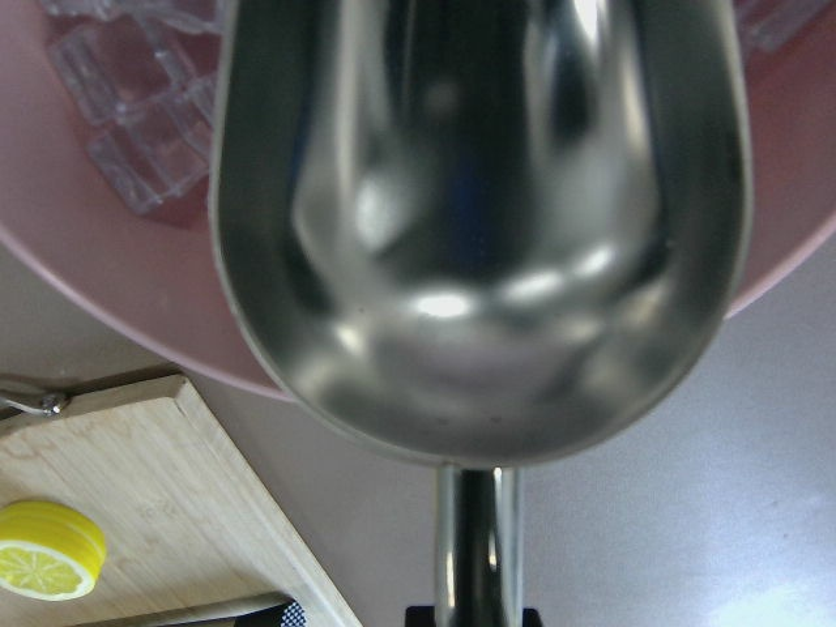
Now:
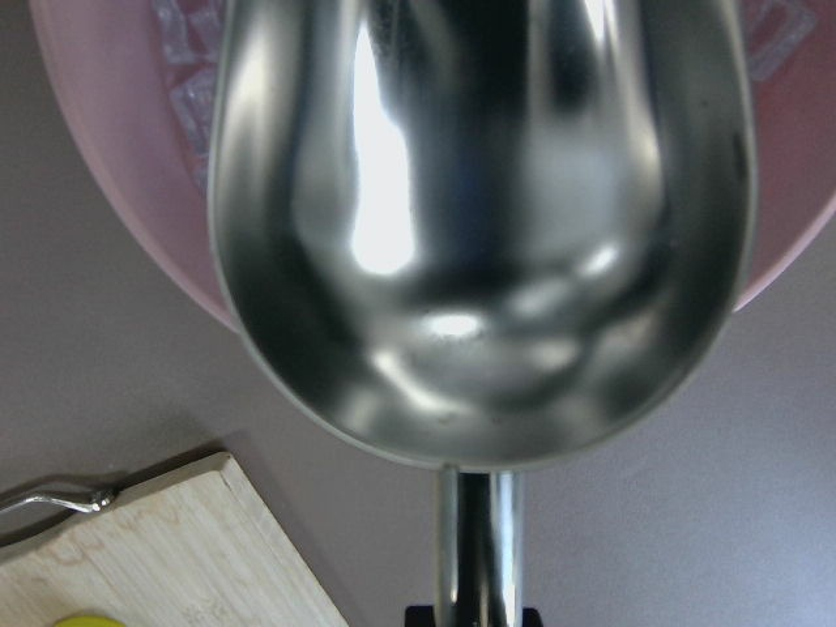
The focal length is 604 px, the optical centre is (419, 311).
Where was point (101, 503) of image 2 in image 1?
[52, 409]
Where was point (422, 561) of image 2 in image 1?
[369, 485]
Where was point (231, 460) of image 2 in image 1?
[187, 384]
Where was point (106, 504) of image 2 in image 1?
[58, 411]
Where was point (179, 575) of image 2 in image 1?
[131, 478]
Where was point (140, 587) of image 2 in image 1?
[93, 484]
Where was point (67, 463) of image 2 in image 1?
[16, 364]
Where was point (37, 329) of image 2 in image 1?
out of view
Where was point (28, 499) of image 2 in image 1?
out of view
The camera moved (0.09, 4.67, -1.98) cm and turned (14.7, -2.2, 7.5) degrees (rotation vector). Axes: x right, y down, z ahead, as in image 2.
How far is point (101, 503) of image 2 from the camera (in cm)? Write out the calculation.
Match in image 1: (52, 409)
Lens distortion: small
Corrected for the turn = (52, 409) rotated by (-14.7, 2.2, -7.5) degrees = (79, 625)
Parallax in y = 625 - 503 = 122 px
Pixels from centre = 625 - 311 = 314 px
Depth = (focal length · move down - pixels from centre · move ahead) / parallax = (604 · 4.67 - 314 · (-1.98)) / 122 = (2820.68 - (-621.72)) / 122 = 3442.4 / 122 = 28.2 cm
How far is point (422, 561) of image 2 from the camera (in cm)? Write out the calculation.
Match in image 1: (369, 485)
Lens distortion: small
Corrected for the turn = (369, 485) rotated by (-14.7, 2.2, -7.5) degrees = (425, 674)
Parallax in y = 674 - 561 = 113 px
Pixels from centre = 674 - 311 = 363 px
Depth = (focal length · move down - pixels from centre · move ahead) / parallax = (604 · 4.67 - 363 · (-1.98)) / 113 = (2820.68 - (-718.74)) / 113 = 3539.42 / 113 = 31.3 cm
